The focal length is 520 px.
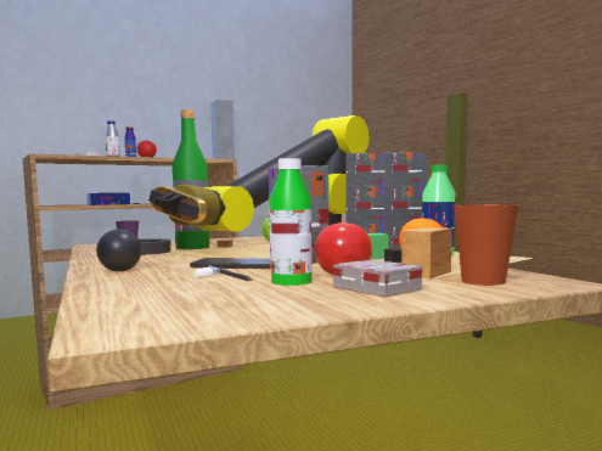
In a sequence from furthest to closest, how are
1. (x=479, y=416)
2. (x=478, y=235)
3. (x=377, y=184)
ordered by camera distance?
(x=479, y=416) → (x=377, y=184) → (x=478, y=235)

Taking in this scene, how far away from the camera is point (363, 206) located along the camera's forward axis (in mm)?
1005

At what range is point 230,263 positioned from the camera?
828 mm

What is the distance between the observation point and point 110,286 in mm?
682

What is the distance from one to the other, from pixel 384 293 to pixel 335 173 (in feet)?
2.090

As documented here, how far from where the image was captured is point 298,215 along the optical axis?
2.174 feet

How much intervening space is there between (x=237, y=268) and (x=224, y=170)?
1441 mm

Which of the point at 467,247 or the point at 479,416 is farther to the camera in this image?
the point at 479,416

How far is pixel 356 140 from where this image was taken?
1204 mm

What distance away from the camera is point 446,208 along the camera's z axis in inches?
37.14

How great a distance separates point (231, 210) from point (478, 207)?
1.763 feet

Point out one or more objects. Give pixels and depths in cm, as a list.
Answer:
- bottle [291, 226]: 66.1 cm
- block [428, 249]: 69.7 cm
- ball [118, 251]: 77.9 cm
- cup [484, 242]: 64.0 cm

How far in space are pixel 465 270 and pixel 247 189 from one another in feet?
1.773

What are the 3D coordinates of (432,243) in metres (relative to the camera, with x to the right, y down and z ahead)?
(0.178, 0.025, 0.700)

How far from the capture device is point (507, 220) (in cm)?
63.7

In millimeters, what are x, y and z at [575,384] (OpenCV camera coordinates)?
(1067, 617, 1957)

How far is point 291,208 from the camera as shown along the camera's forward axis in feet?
2.166

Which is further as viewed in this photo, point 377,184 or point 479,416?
point 479,416
